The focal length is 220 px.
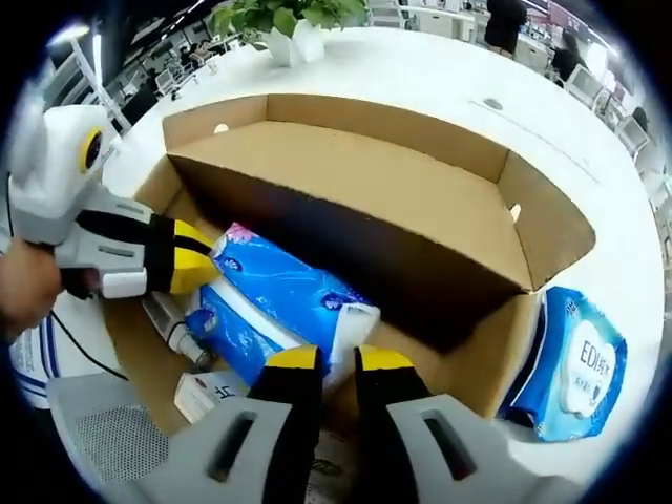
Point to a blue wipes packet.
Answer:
(578, 362)

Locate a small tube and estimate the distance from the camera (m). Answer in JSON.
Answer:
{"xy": [173, 328], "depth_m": 0.144}

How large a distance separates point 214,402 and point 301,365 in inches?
2.45

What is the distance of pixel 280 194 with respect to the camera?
10.9 cm

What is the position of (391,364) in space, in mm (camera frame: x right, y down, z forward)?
(24, 52, 86)

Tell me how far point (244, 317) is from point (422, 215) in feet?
0.404

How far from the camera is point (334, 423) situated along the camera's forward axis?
119mm

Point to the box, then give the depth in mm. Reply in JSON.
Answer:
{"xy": [495, 357], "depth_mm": 63}

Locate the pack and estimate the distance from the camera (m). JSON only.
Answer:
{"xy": [284, 289], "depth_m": 0.136}

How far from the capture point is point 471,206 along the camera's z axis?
4.42 inches

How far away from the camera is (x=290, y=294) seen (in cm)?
13.4

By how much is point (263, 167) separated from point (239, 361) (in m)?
0.119

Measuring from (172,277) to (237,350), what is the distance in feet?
0.205

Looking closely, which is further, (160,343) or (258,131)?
(258,131)

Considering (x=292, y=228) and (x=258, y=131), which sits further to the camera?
(x=258, y=131)

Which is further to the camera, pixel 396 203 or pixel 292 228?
pixel 292 228

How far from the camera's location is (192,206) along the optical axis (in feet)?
0.699

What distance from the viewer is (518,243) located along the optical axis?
0.091m

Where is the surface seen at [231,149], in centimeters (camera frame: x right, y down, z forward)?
(-8.5, -7.9, 15.1)

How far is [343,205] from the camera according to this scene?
0.301ft

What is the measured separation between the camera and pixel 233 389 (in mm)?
112
